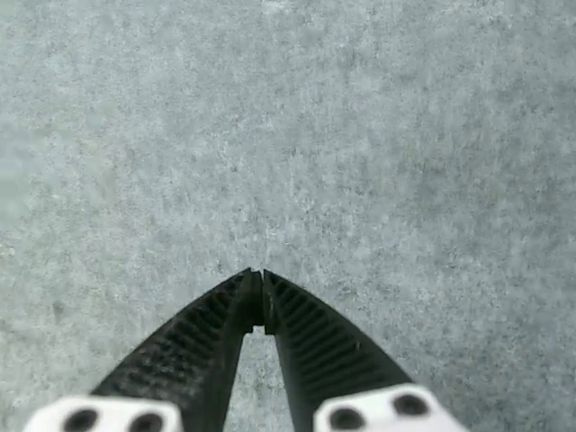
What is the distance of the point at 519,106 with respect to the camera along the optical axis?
0.730ft

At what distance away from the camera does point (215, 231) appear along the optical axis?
232 millimetres

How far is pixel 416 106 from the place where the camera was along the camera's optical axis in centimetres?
22.7

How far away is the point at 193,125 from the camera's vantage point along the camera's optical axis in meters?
0.24

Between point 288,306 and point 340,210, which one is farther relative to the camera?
point 340,210

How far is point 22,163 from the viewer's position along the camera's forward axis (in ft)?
0.82

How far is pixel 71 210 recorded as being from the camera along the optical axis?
0.796 ft

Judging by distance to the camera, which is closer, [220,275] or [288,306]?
[288,306]

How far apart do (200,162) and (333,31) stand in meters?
0.11

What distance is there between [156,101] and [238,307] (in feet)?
0.56

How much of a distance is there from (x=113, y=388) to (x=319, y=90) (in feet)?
0.63

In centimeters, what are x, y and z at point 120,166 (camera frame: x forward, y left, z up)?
(24.1, 9.6, 2.6)

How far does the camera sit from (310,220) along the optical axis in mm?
228

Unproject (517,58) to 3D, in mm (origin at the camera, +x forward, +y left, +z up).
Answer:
(224, -128, 84)

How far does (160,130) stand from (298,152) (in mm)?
82

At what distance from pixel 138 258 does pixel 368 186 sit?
5.40 inches

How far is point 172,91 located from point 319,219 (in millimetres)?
115

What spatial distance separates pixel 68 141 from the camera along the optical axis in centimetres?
24.6

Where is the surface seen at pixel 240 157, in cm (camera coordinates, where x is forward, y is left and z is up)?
(23.4, 2.4, 3.0)

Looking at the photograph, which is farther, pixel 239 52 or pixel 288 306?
pixel 239 52

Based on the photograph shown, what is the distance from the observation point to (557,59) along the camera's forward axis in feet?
0.73
